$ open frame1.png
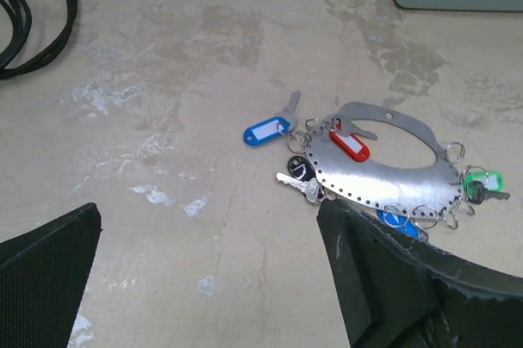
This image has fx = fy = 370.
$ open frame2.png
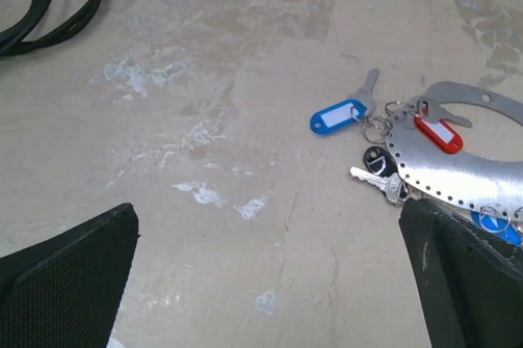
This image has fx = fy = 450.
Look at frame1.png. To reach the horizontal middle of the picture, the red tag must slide left.
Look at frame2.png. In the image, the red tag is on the right.
